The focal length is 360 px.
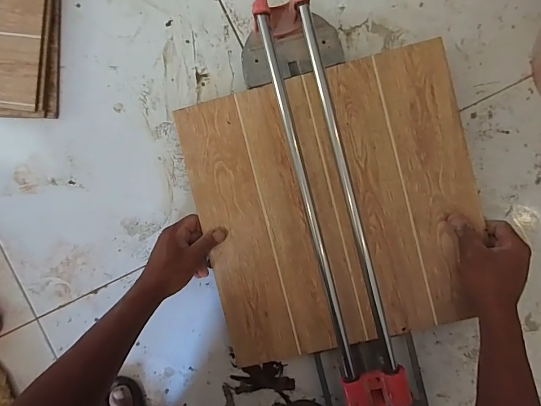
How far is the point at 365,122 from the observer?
20.17 inches

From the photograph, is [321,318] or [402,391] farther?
[321,318]

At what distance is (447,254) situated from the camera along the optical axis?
51.5 cm

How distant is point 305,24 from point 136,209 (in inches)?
14.50

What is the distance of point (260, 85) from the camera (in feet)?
1.707

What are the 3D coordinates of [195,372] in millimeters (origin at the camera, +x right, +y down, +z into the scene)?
(-122, 274, 582)

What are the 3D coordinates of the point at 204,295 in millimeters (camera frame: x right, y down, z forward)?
(-103, 147, 569)

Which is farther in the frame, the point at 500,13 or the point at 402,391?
the point at 500,13

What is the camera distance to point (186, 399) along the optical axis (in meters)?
0.585

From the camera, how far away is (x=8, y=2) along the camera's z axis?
543mm

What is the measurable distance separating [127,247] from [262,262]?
222 mm

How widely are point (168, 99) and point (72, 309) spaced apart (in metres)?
0.377

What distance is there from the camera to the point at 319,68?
467 mm

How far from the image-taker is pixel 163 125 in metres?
0.565

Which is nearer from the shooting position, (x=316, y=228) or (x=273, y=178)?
(x=316, y=228)

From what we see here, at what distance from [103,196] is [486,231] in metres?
0.583

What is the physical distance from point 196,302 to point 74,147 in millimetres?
315

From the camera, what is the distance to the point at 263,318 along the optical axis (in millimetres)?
538

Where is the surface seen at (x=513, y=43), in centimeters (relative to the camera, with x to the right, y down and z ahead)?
(35.8, -23.4, 53.0)

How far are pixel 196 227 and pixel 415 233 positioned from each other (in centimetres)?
31.9

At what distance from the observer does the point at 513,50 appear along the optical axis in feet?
1.742
